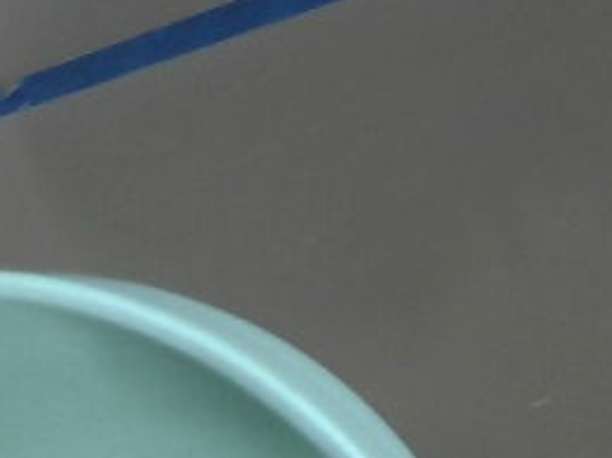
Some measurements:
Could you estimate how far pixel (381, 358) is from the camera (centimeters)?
31.1 cm
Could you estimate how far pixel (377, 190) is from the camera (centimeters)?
30.1 cm
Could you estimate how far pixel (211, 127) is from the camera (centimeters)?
32.3 cm
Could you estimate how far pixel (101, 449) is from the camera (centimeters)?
19.6 cm
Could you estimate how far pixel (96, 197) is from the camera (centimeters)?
34.8 cm
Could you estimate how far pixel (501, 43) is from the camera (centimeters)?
27.5 cm
